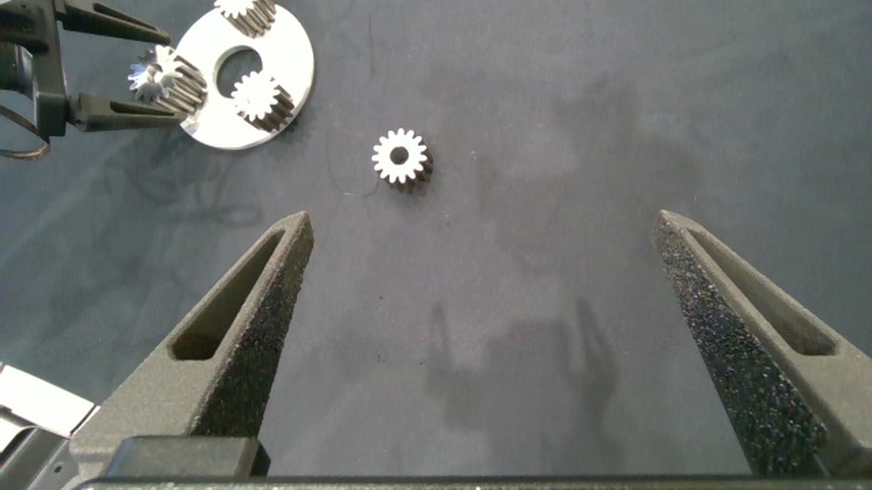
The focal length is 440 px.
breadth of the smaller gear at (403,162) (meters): 0.038
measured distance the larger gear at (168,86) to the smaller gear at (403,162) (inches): 8.1
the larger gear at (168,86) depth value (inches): 14.0
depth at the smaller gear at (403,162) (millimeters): 337
